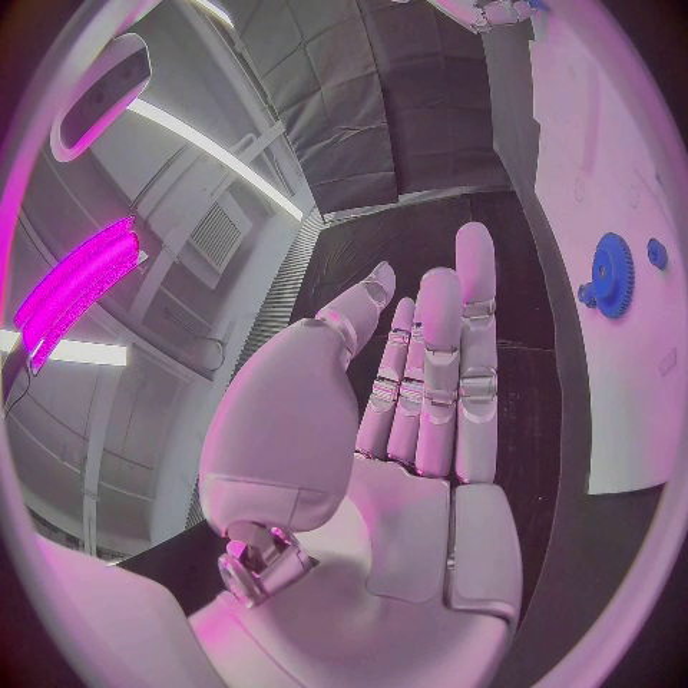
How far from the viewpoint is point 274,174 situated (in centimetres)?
195.1

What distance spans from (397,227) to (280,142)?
2096 millimetres

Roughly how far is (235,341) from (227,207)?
1.154 metres

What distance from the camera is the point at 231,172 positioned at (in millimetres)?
1310

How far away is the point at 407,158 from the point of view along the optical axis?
940mm

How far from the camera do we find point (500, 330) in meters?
0.620

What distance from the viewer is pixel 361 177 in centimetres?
109.9

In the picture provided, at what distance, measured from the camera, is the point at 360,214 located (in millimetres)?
1300

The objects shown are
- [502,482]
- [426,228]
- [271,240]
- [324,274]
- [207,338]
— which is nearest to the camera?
[502,482]

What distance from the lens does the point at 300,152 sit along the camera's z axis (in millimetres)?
1041

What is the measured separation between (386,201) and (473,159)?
619 mm

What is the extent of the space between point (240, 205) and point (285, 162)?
877mm

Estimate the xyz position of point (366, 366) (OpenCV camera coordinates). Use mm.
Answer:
(77, 69, 802)

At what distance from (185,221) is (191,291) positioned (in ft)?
1.731

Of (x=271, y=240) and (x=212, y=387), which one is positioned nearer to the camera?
(x=212, y=387)

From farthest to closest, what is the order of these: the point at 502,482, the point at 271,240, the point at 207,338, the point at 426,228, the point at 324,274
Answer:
the point at 271,240, the point at 207,338, the point at 324,274, the point at 426,228, the point at 502,482

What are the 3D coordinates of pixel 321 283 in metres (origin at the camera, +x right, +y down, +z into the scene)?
(-0.158, -0.305, 1.154)

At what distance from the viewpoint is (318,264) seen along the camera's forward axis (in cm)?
125.1

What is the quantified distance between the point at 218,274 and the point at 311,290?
117.5cm

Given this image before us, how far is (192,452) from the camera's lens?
45.69 inches

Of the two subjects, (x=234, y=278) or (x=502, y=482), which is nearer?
(x=502, y=482)

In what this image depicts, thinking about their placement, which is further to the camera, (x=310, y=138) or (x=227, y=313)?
(x=227, y=313)

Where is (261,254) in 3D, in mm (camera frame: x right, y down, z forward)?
(-926, -785, 1882)
